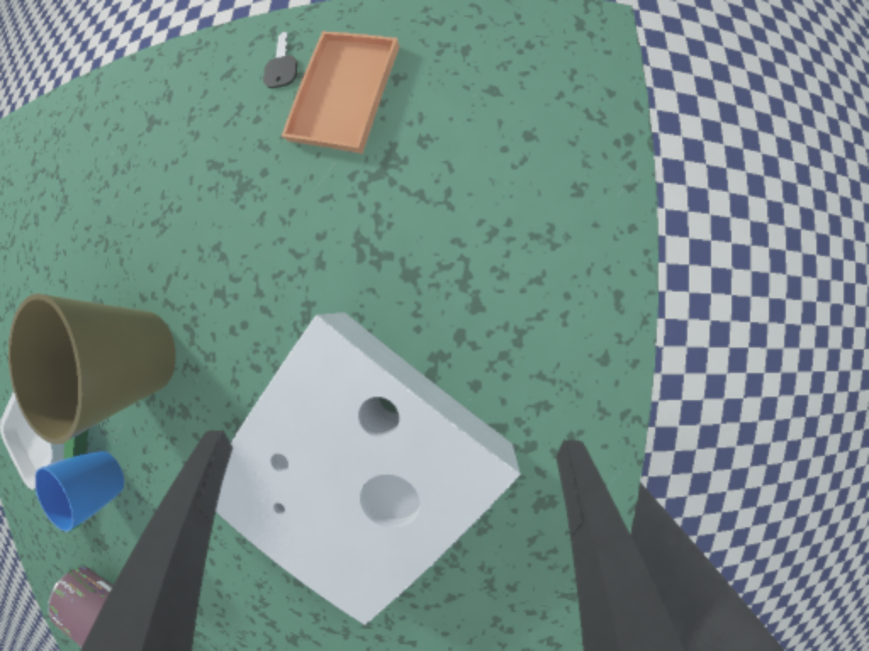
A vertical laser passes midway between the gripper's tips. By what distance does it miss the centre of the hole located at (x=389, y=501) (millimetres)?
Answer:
~53 mm
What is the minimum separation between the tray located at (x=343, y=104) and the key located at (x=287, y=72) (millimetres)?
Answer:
~11 mm
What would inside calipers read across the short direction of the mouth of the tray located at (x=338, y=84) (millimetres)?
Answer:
~46 mm
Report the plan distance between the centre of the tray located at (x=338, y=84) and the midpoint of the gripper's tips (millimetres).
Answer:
~181 mm
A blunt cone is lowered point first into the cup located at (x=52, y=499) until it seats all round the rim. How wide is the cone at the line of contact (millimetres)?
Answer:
~47 mm
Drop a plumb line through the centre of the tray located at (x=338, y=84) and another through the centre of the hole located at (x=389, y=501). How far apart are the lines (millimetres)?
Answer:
~229 mm
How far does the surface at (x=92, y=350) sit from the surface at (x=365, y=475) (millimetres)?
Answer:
~153 mm
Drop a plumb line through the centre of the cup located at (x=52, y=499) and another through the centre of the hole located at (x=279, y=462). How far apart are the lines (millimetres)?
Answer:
~197 mm
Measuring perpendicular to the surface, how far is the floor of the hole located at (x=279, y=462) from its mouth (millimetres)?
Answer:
~6 mm
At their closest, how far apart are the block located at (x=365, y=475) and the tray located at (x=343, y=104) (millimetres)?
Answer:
~93 mm
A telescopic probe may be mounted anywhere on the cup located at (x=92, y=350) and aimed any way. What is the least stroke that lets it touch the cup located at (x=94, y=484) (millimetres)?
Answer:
~58 mm
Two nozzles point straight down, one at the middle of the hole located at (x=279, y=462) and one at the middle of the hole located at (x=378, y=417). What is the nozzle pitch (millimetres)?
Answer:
~59 mm
